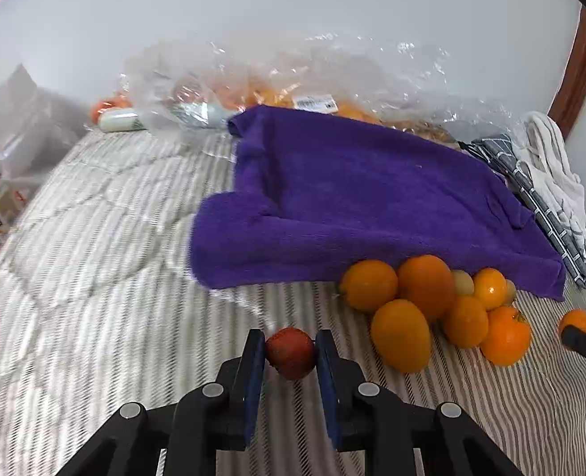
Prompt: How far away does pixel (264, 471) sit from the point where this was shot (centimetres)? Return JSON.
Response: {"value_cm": 8.7}

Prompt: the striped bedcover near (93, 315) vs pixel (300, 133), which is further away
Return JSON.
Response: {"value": "pixel (300, 133)"}

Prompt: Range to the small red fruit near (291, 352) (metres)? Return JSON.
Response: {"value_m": 0.104}

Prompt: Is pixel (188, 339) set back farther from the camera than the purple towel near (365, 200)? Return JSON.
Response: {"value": false}

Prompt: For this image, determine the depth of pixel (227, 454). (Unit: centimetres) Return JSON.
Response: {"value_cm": 9.0}

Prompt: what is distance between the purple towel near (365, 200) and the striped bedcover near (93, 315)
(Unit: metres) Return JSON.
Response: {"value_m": 0.226}

